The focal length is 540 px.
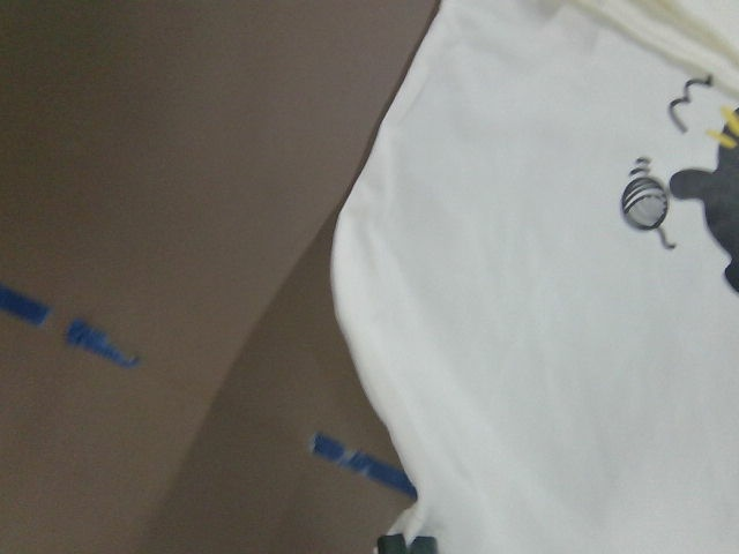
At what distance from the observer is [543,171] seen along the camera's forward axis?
303 mm

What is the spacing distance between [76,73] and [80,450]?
0.186 metres

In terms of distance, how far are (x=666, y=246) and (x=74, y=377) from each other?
333 millimetres

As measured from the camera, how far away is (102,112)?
26.4 cm

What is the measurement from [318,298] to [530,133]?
0.493 ft

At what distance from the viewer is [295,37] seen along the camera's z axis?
27.8cm

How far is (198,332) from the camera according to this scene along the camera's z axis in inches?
10.81

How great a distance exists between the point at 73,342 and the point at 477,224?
0.712ft

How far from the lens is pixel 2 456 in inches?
10.23

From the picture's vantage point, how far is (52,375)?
0.263 m

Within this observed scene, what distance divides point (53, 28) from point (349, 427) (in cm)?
24.8

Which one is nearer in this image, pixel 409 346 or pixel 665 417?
pixel 409 346

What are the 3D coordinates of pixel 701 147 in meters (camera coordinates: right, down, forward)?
(0.198, -0.080, 0.320)

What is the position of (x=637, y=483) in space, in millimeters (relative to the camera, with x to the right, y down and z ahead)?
(158, 120, 316)

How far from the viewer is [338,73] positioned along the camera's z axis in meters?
0.282

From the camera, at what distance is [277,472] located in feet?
0.926

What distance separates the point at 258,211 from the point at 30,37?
0.443ft

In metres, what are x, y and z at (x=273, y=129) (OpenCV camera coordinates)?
(-0.050, -0.078, 0.279)

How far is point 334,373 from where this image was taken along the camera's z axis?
0.939 feet
